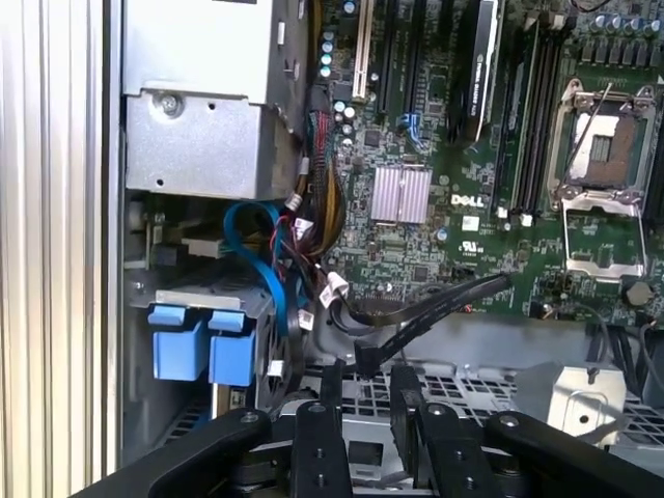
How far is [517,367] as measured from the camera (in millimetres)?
364

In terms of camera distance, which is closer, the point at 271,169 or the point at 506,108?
the point at 271,169

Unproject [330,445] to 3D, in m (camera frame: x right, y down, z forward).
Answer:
(-0.001, 0.045, 0.095)

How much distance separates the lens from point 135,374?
0.750 ft

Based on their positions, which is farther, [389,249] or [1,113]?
[389,249]

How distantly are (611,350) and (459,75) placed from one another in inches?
10.68

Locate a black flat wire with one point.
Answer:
[436,307]

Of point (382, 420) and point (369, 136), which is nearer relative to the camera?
point (382, 420)

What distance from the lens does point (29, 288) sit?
19.4cm

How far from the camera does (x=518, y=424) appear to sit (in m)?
0.11

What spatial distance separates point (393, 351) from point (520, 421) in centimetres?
21.8

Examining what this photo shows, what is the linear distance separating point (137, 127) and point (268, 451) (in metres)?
0.15

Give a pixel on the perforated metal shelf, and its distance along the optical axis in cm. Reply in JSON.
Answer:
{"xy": [488, 389], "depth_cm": 34.1}

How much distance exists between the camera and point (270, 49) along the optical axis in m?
0.18

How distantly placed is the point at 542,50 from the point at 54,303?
35.4 cm

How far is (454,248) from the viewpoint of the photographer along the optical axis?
337 mm

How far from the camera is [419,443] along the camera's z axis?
107 millimetres

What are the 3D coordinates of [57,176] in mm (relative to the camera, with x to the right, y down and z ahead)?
(-126, -35, 186)

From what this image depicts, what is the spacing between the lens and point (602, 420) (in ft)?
0.88
